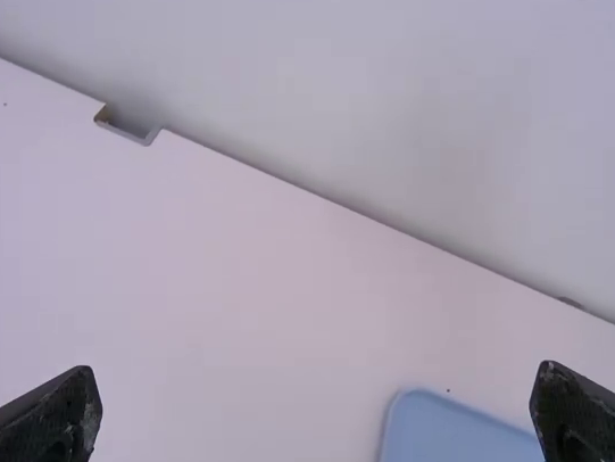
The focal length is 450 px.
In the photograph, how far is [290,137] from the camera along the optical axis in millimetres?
480

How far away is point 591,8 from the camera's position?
0.307 metres

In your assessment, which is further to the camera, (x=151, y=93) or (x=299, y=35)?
(x=151, y=93)

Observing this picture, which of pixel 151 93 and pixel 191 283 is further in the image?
pixel 151 93

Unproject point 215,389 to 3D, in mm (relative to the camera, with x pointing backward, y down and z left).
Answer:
(-375, 133, 77)

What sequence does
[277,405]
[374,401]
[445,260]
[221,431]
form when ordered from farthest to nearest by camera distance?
[445,260] > [374,401] > [277,405] > [221,431]

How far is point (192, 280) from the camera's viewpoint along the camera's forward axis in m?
0.416

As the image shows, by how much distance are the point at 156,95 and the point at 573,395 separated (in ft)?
1.616

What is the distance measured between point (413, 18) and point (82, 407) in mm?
351

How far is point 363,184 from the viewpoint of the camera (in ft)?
1.661

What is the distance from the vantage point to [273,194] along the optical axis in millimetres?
495

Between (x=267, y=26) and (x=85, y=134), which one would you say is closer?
(x=267, y=26)

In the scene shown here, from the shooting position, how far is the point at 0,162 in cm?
41.8

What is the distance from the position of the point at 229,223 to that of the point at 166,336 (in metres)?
0.129

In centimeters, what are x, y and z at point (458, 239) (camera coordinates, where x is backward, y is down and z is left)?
(-53.6, 1.0, -18.3)

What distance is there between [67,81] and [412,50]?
386 millimetres

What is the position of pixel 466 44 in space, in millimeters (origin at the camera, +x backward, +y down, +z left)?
(-351, -149, -127)

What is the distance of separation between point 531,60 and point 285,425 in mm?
358

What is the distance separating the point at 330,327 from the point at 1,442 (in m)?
0.378

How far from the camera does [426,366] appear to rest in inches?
17.47

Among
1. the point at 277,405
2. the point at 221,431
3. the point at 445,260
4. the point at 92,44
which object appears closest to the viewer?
the point at 221,431

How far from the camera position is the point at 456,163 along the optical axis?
447 millimetres

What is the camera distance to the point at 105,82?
1.613 feet
